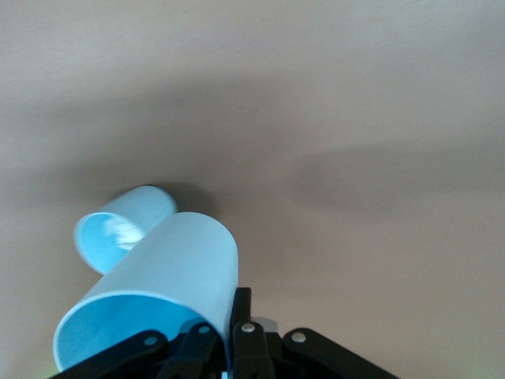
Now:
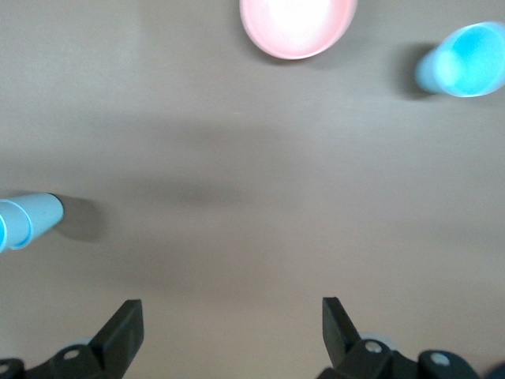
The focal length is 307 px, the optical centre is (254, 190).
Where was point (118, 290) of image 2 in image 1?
[280, 299]
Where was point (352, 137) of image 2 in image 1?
out of view
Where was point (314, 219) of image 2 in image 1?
out of view
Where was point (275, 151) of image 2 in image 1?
out of view
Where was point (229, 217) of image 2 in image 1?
[460, 150]
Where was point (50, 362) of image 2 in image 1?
on the gripper
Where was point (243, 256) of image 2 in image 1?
[488, 209]
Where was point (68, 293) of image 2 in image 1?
hidden
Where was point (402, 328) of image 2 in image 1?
out of view
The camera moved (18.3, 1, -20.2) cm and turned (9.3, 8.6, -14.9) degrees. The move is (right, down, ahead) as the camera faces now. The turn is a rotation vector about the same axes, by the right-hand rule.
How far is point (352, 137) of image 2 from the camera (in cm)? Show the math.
In image 1: out of view, so can't triangulate
Depth by eye ≈ 45.0 cm
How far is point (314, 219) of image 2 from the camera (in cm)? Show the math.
In image 1: out of view, so can't triangulate
Depth by eye ≈ 48.6 cm
